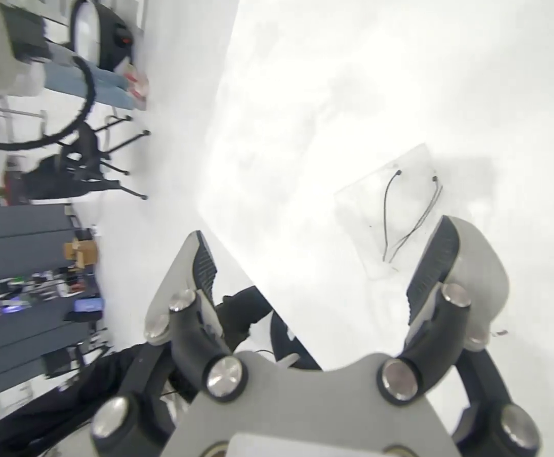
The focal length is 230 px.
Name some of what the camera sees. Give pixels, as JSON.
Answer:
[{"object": "flat clear bag", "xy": [376, 193]}]

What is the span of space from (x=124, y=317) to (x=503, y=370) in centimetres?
407.7

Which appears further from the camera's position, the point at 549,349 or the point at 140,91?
the point at 140,91

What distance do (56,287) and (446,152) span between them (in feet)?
16.338

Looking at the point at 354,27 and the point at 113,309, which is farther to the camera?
the point at 113,309

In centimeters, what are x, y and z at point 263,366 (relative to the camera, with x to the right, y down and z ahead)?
(-0.3, 3.6, 6.4)

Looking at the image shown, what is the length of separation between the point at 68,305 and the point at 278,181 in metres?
4.788

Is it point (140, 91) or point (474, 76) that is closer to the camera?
point (474, 76)

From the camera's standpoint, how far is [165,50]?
1808mm

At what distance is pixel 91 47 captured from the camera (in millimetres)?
1962

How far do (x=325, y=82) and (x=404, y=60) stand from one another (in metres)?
0.087

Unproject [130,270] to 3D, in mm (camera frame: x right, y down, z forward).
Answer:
(-1678, 477, 3060)

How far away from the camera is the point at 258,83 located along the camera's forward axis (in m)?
0.318

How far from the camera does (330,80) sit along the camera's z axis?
24.1cm

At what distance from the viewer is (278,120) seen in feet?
0.994

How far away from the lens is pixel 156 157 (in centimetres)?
217.6

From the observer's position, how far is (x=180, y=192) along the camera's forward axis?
6.521 ft

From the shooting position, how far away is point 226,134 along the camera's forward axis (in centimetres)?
38.3
